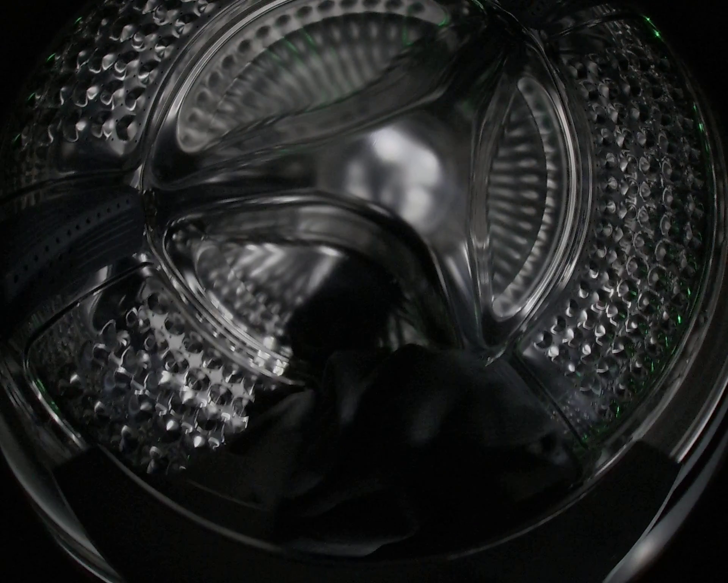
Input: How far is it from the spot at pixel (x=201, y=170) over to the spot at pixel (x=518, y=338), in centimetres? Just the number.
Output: 40.1
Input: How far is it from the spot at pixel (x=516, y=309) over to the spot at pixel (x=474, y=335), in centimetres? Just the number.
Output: 7.8
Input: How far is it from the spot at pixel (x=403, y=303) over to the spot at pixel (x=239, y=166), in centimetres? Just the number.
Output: 17.9
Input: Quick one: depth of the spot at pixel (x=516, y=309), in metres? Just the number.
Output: 0.216
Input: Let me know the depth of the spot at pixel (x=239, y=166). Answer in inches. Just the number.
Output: 4.7
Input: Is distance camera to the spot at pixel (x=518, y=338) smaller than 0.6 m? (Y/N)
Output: Y
